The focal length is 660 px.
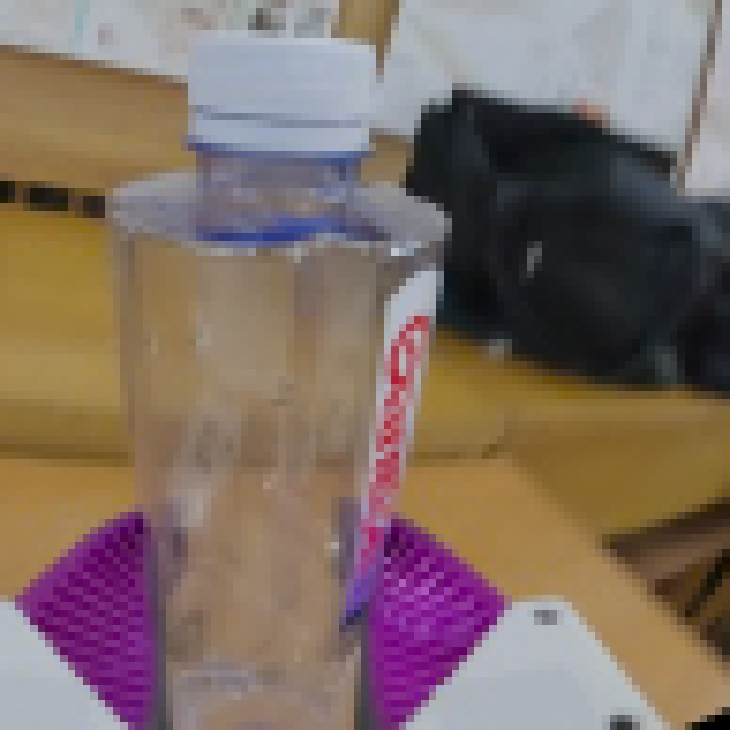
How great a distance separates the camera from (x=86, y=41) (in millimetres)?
685

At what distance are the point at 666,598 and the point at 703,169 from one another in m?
0.991

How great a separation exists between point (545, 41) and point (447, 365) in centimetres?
68.7

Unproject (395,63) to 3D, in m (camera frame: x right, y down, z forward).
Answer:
(0.055, -0.433, 0.891)

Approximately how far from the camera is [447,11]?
2.952ft

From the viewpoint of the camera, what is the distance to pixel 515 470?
0.619 metres

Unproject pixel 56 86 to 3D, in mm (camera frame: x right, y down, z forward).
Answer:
(-383, -344, 708)

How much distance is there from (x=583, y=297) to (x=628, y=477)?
0.268m

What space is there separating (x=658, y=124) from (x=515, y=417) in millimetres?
981

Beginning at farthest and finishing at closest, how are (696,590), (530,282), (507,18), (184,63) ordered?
(696,590) > (507,18) > (184,63) > (530,282)

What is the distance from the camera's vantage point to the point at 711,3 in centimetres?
121.0

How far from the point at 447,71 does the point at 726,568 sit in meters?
1.379

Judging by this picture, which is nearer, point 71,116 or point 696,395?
point 71,116

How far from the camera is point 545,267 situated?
2.264 ft

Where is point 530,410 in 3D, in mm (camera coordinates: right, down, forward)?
(166, 48, 645)

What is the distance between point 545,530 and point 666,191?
0.413 m

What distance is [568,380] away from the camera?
2.487ft

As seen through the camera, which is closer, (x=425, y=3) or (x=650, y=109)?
(x=425, y=3)

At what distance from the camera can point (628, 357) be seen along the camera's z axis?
74.5 centimetres

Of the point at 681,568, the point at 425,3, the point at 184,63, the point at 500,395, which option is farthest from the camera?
the point at 681,568

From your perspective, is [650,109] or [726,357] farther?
[650,109]

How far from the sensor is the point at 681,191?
0.710 m

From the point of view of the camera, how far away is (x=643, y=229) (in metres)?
0.677
